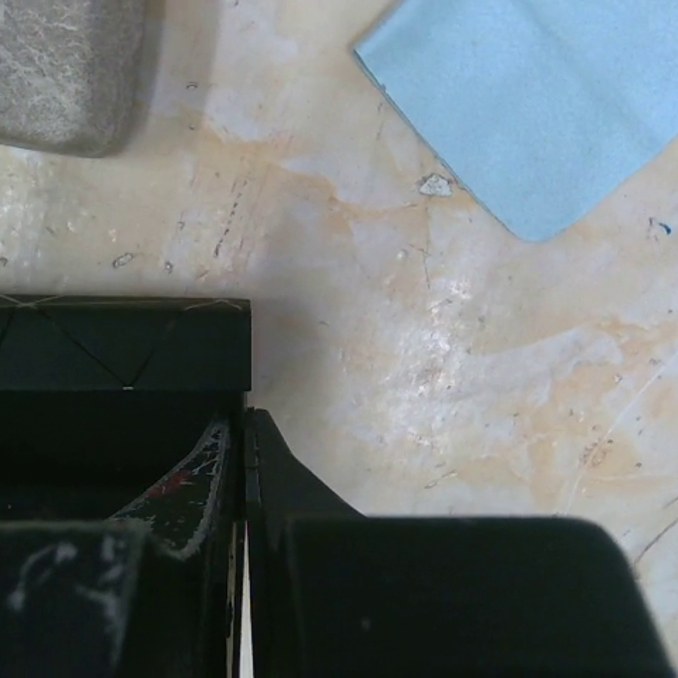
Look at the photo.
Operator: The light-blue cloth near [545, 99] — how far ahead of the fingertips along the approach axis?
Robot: 5.2 centimeters
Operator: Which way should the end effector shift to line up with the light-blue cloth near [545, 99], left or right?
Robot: Right
